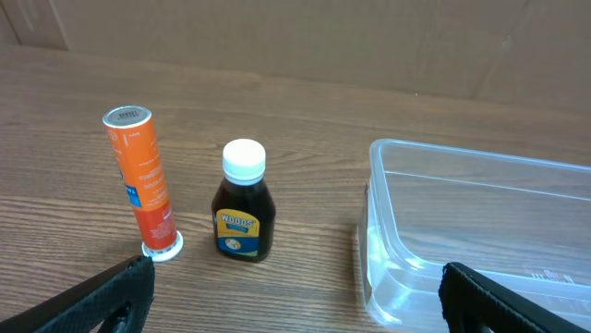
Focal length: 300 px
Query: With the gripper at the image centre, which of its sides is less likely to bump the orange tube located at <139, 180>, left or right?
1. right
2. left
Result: 1. right
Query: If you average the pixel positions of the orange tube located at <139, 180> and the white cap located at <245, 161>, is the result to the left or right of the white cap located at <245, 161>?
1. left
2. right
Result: 1. left
